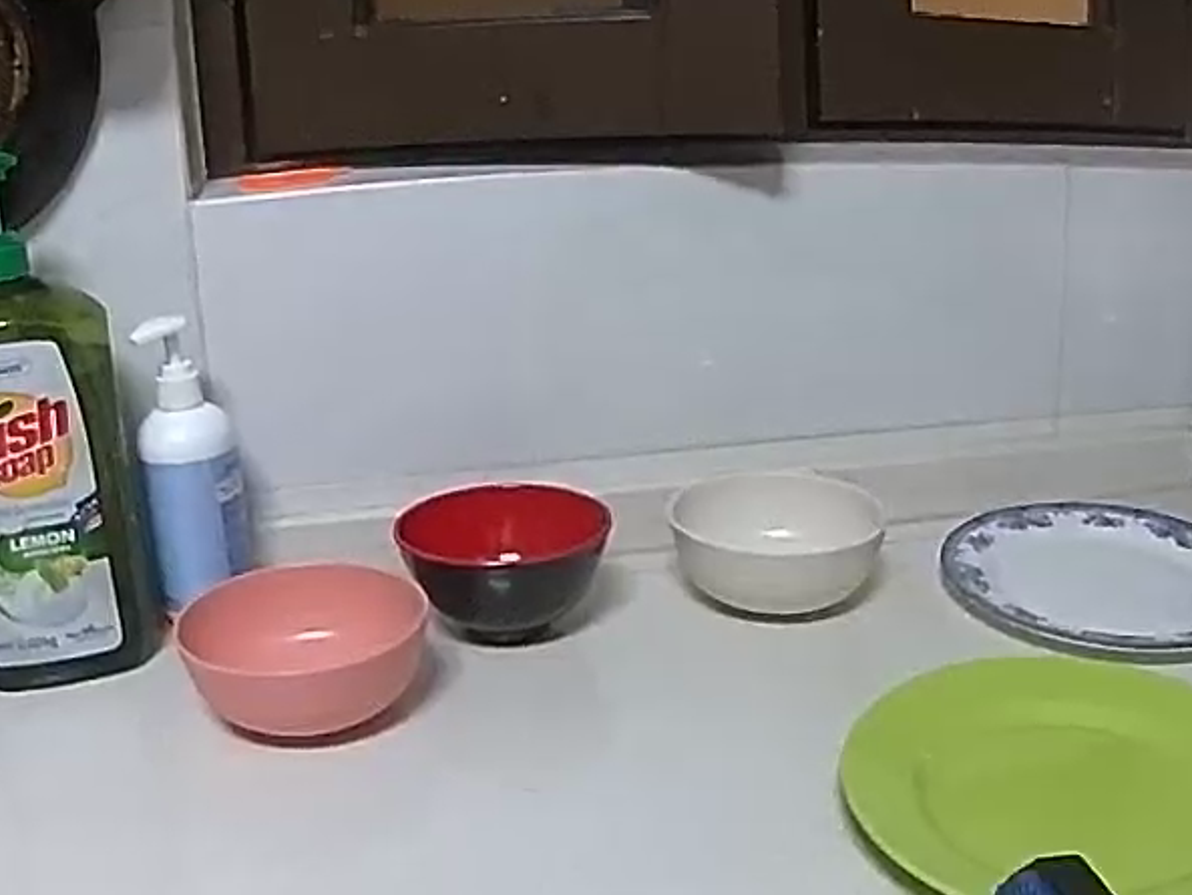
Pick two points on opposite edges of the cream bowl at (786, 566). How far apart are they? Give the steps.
Actual span ≈ 11.5 cm
Opposite edges: (674, 545), (881, 545)
Span in the image = 881 - 674 = 207 px
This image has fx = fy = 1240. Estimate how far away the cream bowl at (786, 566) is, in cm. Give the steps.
Distance from the camera = focal length × actual span / span in the image = 1240 × 11.5 / 207 = 68.9 cm
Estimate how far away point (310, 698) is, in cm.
56.0
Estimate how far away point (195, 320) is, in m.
0.719
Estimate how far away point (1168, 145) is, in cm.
81.6
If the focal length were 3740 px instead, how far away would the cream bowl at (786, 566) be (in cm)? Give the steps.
Distance from the camera = focal length × actual span / span in the image = 3740 × 11.5 / 207 = 207.8 cm
